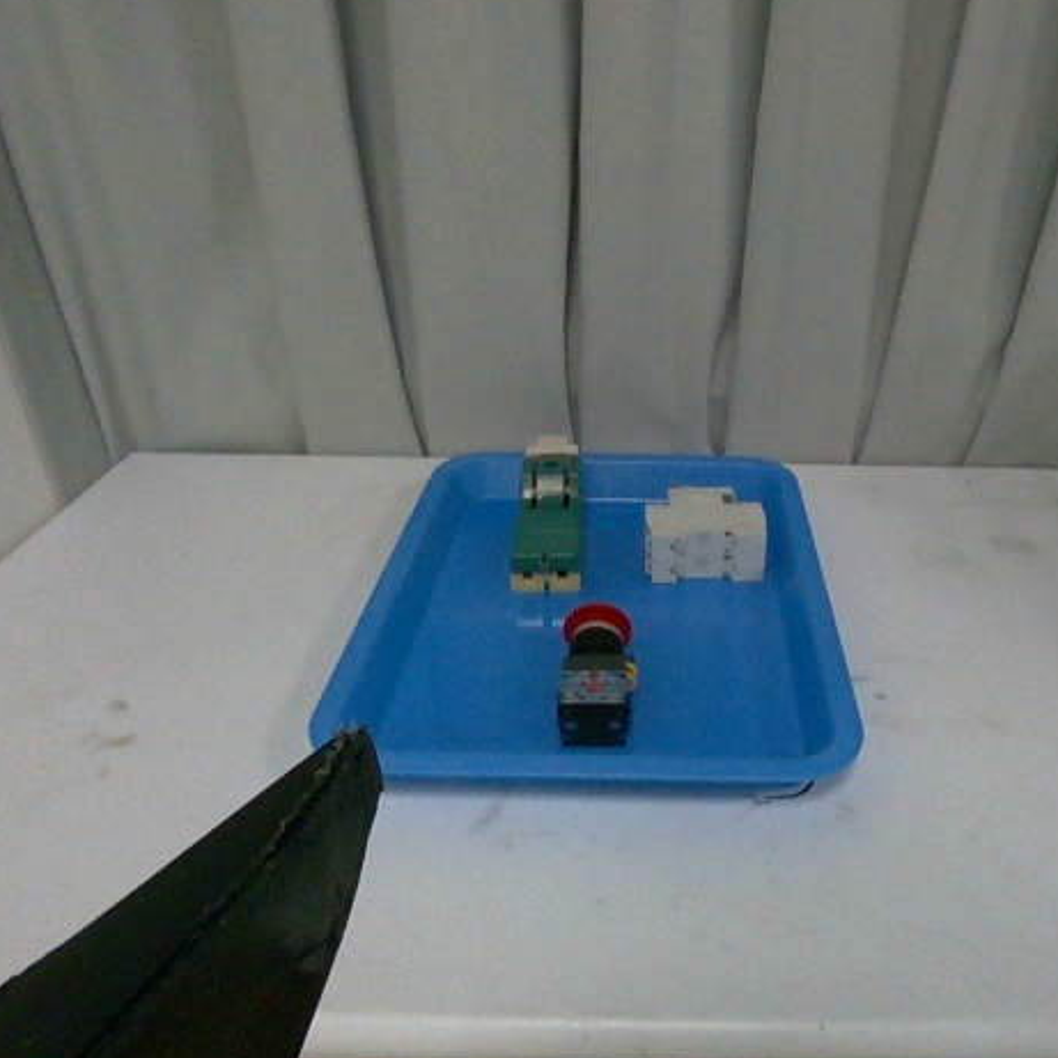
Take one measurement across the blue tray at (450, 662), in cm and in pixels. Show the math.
Actual size: about 26.0 cm
Opposite edges: (362, 612), (835, 627)
Apparent size = sqrt((835 - 362)^2 + (627 - 612)^2) = 473 px
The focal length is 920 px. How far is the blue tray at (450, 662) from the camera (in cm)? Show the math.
Distance from the camera = focal length * actual size / apparent size = 920 * 26.0 / 473 = 50.6 cm
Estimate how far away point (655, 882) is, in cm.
39.7
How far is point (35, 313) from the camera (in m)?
0.64
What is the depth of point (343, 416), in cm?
70.1
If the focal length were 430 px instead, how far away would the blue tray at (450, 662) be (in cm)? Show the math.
Distance from the camera = focal length * actual size / apparent size = 430 * 26.0 / 473 = 23.6 cm
